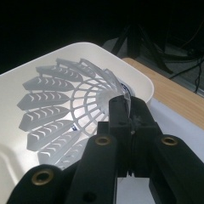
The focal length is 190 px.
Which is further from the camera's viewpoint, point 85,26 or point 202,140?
point 85,26

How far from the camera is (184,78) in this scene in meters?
1.39

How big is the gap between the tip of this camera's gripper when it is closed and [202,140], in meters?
0.29

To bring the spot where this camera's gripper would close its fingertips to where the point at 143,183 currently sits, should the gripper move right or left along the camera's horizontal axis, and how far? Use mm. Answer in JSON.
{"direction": "right", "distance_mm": 55}

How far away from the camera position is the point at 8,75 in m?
0.28

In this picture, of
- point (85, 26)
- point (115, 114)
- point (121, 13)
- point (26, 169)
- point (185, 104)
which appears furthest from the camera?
point (121, 13)

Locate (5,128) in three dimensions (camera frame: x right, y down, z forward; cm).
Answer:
(-17.1, 4.8, 33.2)

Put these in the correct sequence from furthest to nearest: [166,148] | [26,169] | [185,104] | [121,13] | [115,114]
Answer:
1. [121,13]
2. [185,104]
3. [26,169]
4. [115,114]
5. [166,148]

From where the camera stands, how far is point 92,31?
57.50 inches

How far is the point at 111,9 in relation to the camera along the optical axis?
4.743ft

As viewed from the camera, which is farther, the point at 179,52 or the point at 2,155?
the point at 179,52

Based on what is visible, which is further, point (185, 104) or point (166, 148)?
point (185, 104)

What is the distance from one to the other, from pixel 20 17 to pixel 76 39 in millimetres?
436

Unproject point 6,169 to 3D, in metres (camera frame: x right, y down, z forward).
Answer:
(-0.170, 0.120, 0.332)

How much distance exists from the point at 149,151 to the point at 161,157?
0.01 metres

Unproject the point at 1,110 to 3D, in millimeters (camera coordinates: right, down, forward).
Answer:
(-166, 13, 308)

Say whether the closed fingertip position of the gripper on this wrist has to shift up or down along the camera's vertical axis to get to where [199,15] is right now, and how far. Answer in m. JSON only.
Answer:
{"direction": "up", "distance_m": 0.581}

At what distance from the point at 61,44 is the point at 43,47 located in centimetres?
13.9

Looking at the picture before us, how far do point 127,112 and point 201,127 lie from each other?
0.35 meters

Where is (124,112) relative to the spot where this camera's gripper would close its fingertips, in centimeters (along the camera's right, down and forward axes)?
(0.0, -0.1, -2.0)

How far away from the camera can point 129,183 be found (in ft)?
0.98

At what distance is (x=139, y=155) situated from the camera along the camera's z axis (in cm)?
7.9

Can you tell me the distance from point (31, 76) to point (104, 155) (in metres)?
0.28

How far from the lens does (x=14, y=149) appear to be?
357 mm

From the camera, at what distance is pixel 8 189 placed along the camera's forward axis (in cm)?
30.6

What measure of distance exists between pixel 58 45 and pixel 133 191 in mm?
1254

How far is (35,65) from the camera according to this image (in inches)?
11.84
